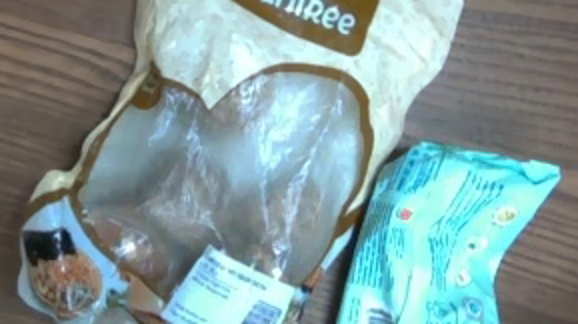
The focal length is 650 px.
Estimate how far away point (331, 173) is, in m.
0.295
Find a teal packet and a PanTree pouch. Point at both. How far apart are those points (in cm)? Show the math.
Teal packet: at (455, 203), depth ≈ 28.8 cm
PanTree pouch: at (185, 233), depth ≈ 27.8 cm
Difference across the image ≈ 12.0 cm
Depth difference = 28.8 − 27.8 = 1.0 cm
Total distance = √(difference across the image² + depth difference²) = √(12.0² + 1.0²) = 12.0 cm
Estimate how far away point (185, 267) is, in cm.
27.9
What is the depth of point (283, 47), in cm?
28.5
